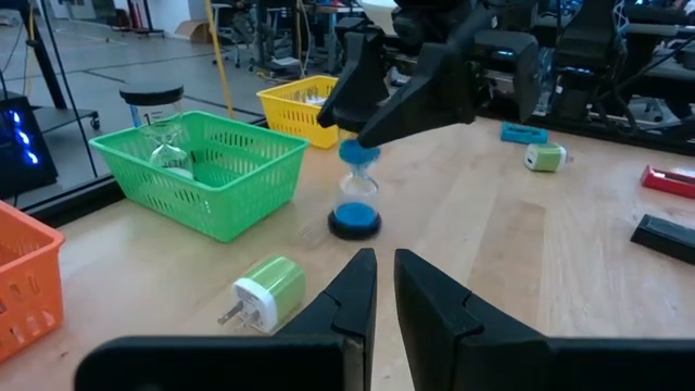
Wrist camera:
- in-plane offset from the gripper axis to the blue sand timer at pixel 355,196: left by 1 centimetre, then down by 4 centimetres
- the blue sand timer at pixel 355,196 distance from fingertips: 17 centimetres
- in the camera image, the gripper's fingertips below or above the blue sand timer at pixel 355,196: below
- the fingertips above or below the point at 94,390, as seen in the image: above
